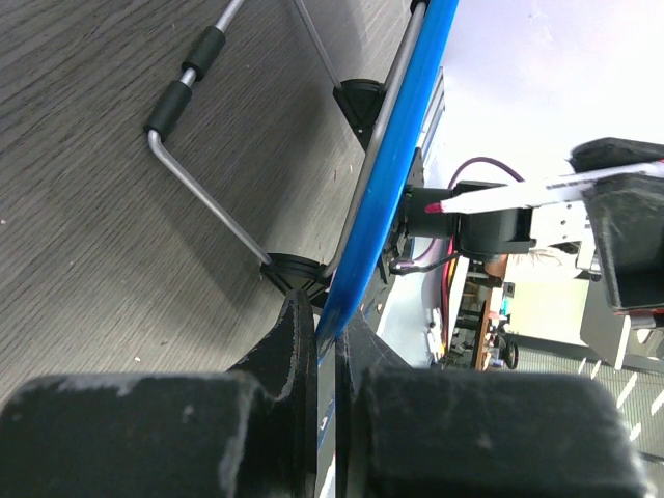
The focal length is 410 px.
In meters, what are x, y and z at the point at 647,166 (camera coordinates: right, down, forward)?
(0.111, -0.030, 0.142)

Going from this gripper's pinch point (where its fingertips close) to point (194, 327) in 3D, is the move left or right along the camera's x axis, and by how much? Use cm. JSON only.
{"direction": "left", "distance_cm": 6.9}

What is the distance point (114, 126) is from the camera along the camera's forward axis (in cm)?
15.9

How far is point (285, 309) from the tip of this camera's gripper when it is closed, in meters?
0.03

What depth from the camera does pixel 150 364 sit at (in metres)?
0.19

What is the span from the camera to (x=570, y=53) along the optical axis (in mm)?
596

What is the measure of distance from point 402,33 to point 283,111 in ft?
0.91

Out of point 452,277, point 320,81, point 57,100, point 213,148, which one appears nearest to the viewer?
point 57,100

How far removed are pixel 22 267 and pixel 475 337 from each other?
9.652 feet

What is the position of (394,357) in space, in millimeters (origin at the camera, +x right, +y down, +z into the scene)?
(13, 22, 85)

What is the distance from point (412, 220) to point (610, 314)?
2.390 feet

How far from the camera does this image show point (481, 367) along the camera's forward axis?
2.77m

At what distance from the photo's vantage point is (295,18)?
0.27 metres

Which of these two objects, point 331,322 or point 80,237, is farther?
point 80,237

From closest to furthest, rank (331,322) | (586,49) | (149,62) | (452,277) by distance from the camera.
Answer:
(331,322)
(149,62)
(586,49)
(452,277)

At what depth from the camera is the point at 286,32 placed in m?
0.26

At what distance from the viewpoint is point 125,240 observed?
169 millimetres

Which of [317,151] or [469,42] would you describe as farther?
[469,42]

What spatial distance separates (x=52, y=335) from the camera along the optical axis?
146 millimetres

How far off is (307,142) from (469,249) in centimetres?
25.6

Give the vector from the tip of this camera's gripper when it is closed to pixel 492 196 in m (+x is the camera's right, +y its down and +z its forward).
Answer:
(0.066, -0.040, 0.011)

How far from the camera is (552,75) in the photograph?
0.63m

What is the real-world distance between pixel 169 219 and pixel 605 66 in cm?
68.0

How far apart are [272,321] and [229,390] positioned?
25.2cm

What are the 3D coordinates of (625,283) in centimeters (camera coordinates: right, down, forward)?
(13.0, 1.4, 17.9)

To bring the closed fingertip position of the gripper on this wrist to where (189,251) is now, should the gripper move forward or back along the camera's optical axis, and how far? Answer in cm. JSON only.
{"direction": "forward", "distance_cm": 5.4}

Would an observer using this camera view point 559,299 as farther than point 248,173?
Yes
